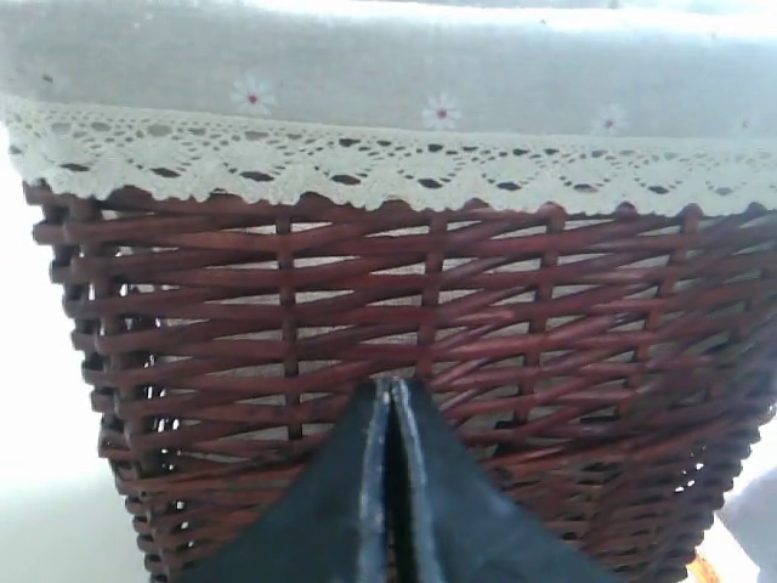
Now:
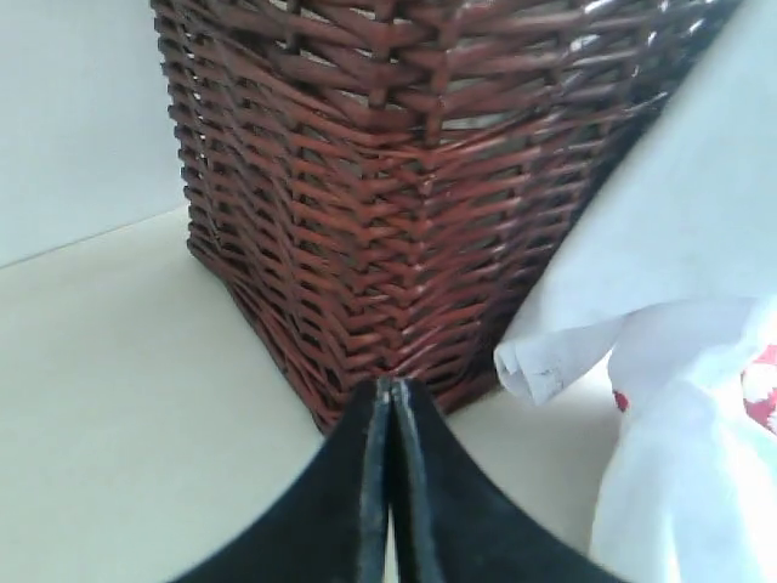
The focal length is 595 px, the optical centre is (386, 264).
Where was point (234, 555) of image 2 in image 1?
on the gripper
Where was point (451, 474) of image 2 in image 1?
on the gripper
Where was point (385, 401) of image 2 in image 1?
on the gripper
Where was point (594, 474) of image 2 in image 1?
hidden
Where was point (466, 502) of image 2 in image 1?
on the gripper
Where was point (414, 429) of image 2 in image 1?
on the gripper
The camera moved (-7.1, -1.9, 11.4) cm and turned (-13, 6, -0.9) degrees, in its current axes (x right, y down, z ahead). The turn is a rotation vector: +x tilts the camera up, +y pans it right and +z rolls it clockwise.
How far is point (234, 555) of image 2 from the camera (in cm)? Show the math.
Match in image 1: it moves with the camera, so can't triangulate
Depth: about 6.2 cm
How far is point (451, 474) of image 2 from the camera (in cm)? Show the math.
Match in image 1: it moves with the camera, so can't triangulate
Depth: about 8.2 cm
